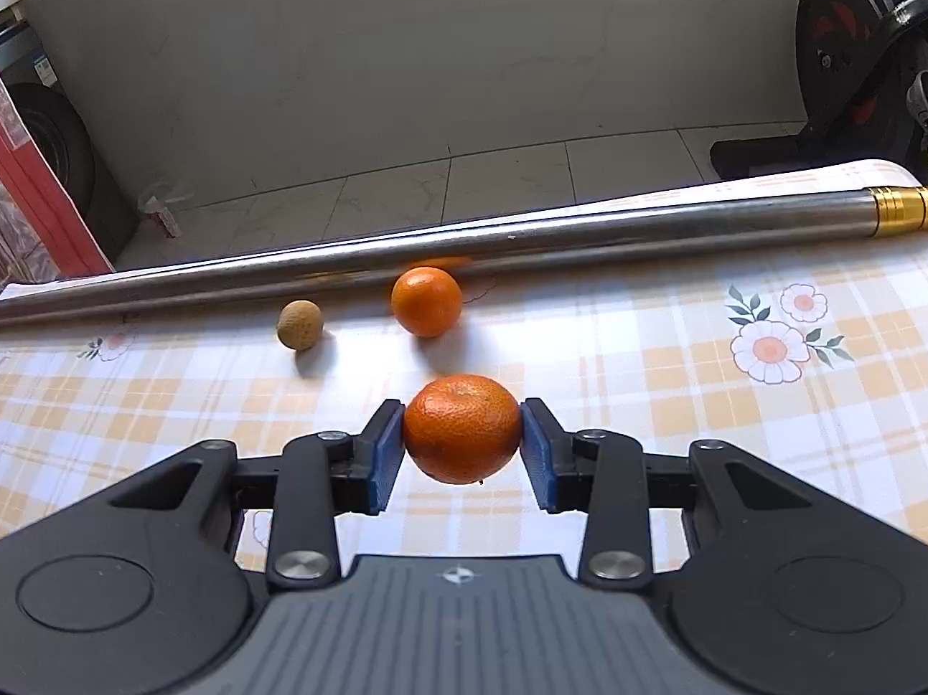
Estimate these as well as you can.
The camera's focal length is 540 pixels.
Question: will need to grip the small brown fruit, how wide is it
[cm]
Answer: 2.8 centimeters

Question: Camera distance of the mandarin, in cm?
Answer: 12.9 centimeters

Question: Estimate the distance that separates the metal pole @ column 389, row 257 and the mandarin @ column 462, row 429. [cm]
Answer: 19.1 centimeters

